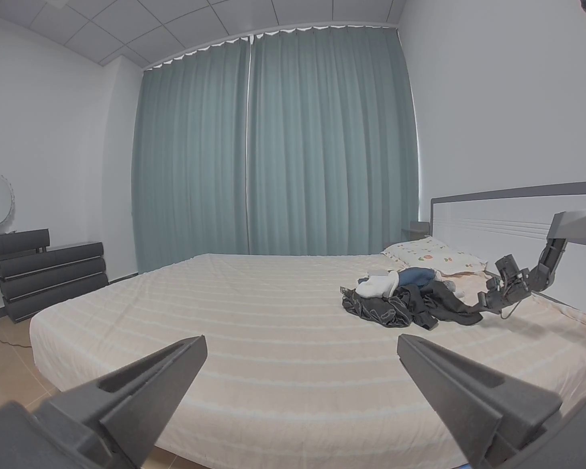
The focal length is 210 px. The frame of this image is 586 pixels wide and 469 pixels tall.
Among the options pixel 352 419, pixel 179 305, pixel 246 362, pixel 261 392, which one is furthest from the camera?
pixel 179 305

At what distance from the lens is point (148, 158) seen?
2.188 meters

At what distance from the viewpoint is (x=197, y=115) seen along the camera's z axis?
203.9 centimetres

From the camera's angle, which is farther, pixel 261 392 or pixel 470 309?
pixel 470 309

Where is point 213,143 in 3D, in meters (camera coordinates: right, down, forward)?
(-0.847, -0.966, 2.043)

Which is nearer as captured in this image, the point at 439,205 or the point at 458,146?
the point at 458,146

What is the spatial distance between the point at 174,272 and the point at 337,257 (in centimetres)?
115.6

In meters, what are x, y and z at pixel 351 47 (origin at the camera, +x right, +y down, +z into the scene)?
(0.607, -2.007, 1.718)

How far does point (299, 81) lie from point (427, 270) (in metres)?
2.108

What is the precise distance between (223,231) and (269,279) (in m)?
1.236

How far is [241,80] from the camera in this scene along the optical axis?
1.925 metres

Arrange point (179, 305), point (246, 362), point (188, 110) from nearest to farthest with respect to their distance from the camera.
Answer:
1. point (246, 362)
2. point (179, 305)
3. point (188, 110)

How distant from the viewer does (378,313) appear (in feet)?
1.950

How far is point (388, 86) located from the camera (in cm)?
172.0

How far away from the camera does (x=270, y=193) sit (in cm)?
201.4

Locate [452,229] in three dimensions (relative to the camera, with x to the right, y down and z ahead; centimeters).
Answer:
(108.1, -3.5, 118.5)

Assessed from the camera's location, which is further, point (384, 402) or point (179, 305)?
point (179, 305)

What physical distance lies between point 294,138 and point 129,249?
2.411 meters

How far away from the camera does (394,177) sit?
72.11 inches

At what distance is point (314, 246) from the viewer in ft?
6.560

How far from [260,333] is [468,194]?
1.356 metres

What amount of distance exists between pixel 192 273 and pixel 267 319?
75.8cm

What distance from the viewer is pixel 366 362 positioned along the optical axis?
412 mm
